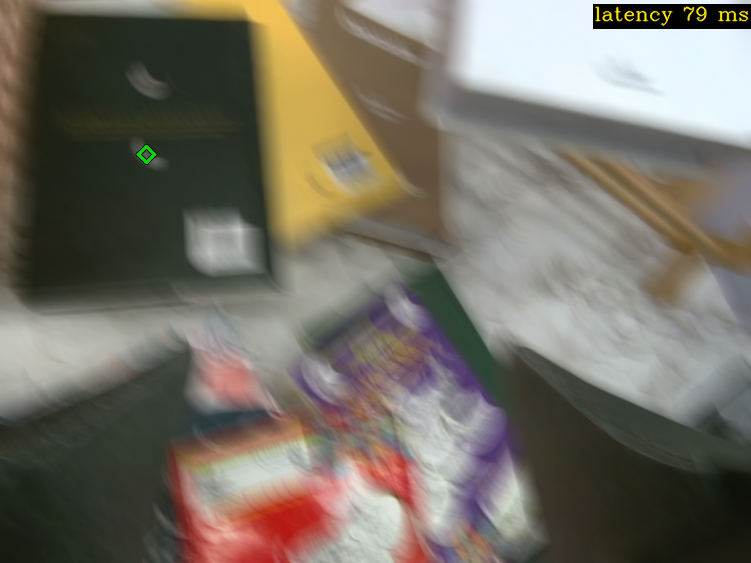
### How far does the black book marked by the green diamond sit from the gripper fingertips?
10.0 in.

